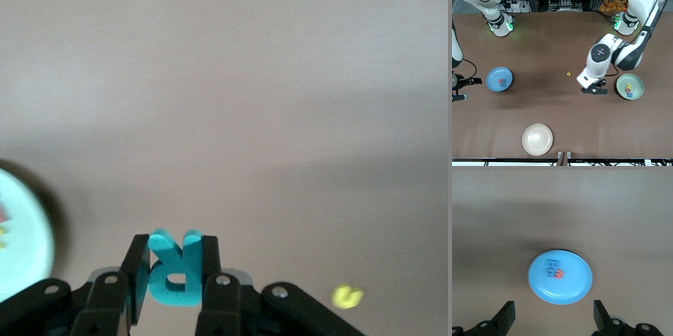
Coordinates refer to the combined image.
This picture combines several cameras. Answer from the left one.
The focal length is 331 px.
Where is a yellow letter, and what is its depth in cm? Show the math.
Position in the image: (346, 297)
Edge pixels: (332, 293), (360, 301)
Apparent span = sqrt((360 - 332)^2 + (301 - 293)^2) = 29 px
True span: about 3.5 cm
Distance = focal length * true span / apparent span = 331 * 3.5 / 29 = 39.9 cm
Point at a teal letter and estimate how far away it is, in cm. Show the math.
Position in the image: (174, 271)
Edge pixels: (174, 305), (175, 241)
Apparent span = sqrt((175 - 174)^2 + (305 - 241)^2) = 64 px
True span: about 2.9 cm
Distance = focal length * true span / apparent span = 331 * 2.9 / 64 = 15.0 cm
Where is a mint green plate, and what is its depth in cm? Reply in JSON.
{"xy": [24, 267], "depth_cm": 41.8}
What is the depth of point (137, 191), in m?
0.396
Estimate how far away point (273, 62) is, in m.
0.360
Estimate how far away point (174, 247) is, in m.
0.147
